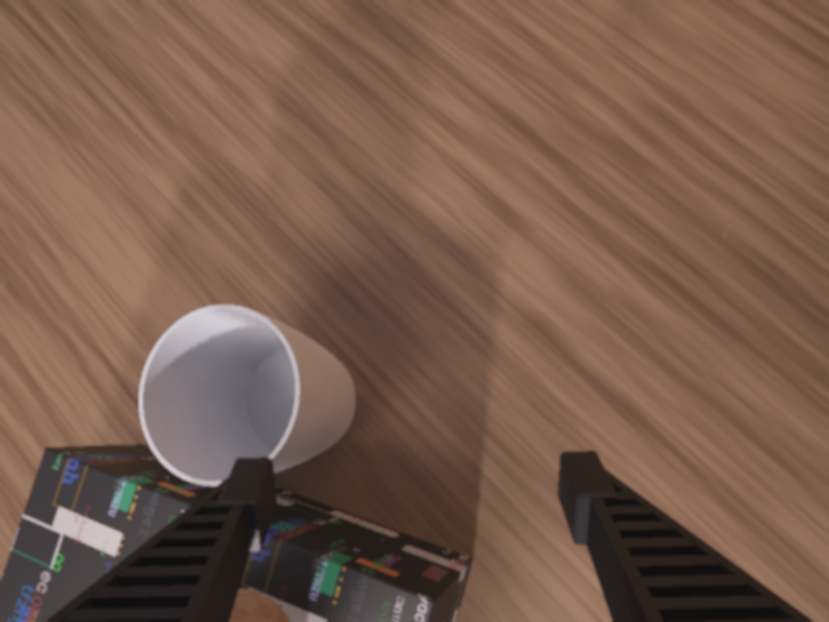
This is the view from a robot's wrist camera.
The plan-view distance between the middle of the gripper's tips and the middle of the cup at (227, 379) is 6.5 cm.
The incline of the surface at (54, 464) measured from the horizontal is 1°.
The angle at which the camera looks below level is 72°.
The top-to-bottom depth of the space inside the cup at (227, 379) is 5.1 cm.
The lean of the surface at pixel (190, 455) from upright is 2°.
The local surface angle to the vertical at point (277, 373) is 90°.
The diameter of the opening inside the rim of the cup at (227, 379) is 4.7 cm.
